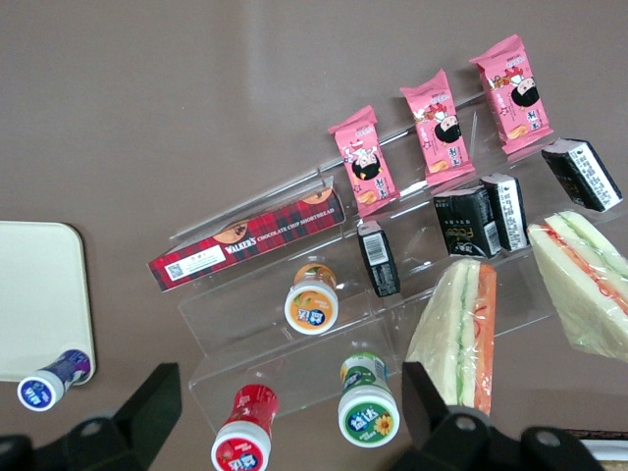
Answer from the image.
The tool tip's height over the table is 15.5 inches.
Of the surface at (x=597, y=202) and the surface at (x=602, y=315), the surface at (x=602, y=315) is higher.
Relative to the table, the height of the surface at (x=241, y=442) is 9.1 inches.
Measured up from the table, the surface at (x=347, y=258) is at 1.7 inches.
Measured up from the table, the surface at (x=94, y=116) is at 0.0 inches.
